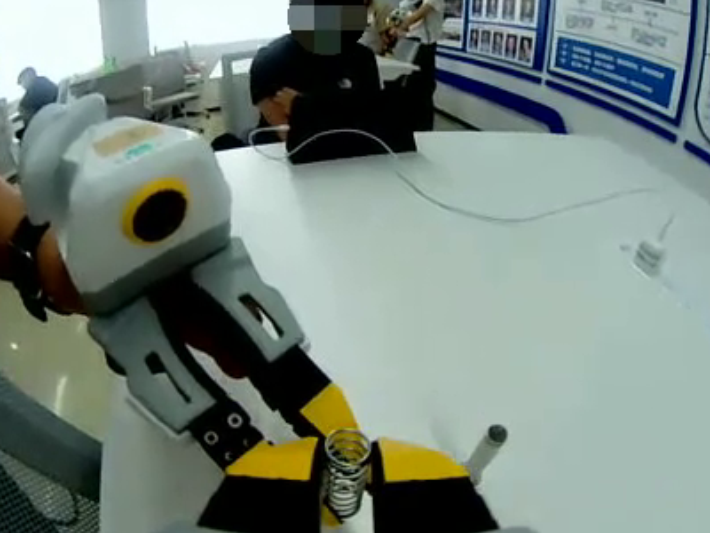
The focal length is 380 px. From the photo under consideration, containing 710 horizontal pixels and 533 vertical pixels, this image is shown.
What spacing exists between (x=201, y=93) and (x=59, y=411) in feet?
11.63

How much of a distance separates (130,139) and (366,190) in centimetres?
40.6

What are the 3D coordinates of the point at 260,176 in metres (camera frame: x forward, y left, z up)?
(0.556, 0.147, 0.139)

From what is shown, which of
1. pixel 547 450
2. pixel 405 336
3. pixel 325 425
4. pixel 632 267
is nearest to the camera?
pixel 325 425

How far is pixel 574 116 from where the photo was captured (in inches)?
87.81

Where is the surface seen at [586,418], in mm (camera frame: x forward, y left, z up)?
(225, -174, -114)

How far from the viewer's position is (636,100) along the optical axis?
165.8cm

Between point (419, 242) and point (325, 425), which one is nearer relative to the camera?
point (325, 425)

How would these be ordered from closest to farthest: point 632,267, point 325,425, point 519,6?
point 325,425 → point 632,267 → point 519,6

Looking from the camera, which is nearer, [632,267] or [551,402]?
[551,402]

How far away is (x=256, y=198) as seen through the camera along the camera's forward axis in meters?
0.49

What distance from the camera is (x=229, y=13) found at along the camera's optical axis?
3.41m

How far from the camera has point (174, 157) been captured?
122mm

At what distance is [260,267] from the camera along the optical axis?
1.202 feet

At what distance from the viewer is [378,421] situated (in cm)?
23.3

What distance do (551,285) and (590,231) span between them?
0.547ft

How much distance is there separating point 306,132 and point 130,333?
0.49 metres

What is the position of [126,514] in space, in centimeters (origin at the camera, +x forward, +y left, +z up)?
(16.0, 13.9, -15.3)

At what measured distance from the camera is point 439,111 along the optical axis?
4035 millimetres

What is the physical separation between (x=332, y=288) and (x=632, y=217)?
51.7 centimetres

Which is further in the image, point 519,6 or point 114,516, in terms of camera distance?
point 519,6

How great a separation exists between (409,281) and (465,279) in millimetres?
58

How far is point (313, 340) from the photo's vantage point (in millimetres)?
292
